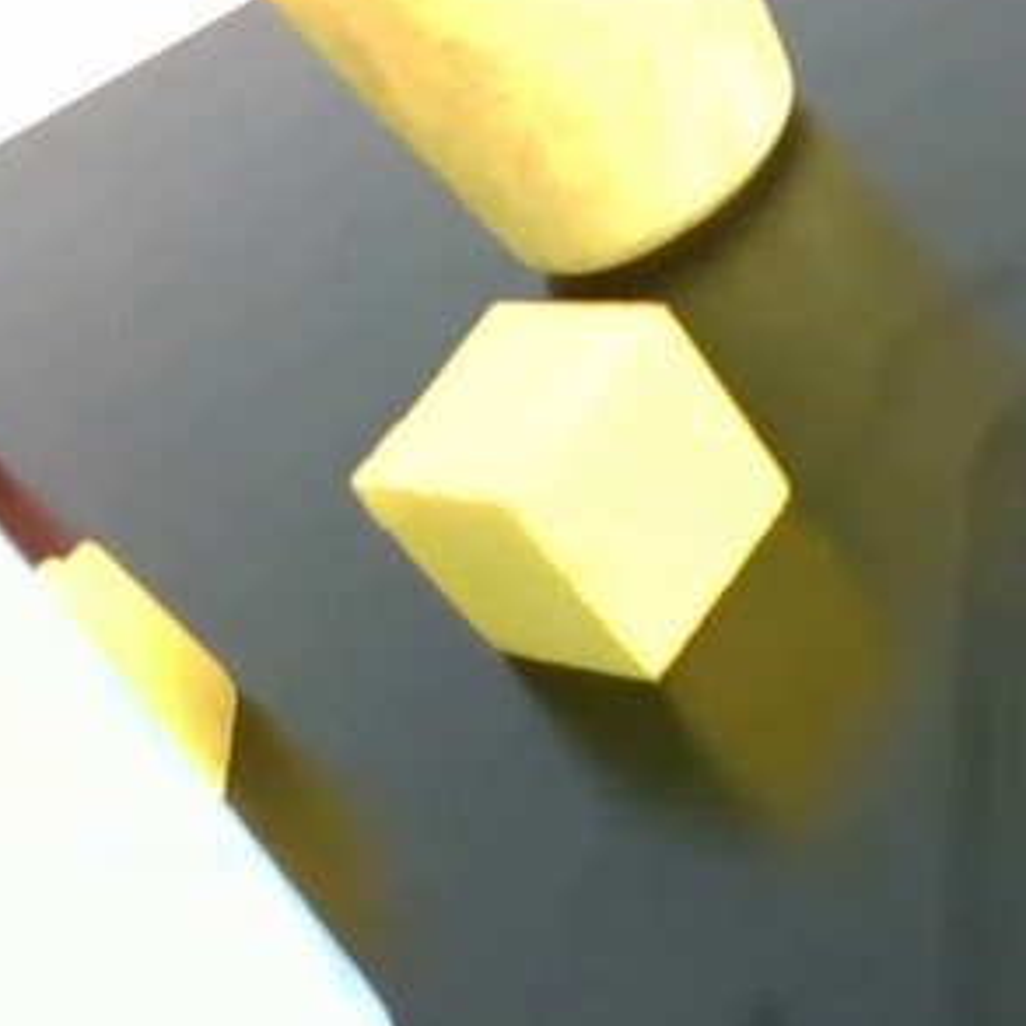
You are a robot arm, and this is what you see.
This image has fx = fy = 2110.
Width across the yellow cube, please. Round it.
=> 0.04 m
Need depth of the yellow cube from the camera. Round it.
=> 0.23 m
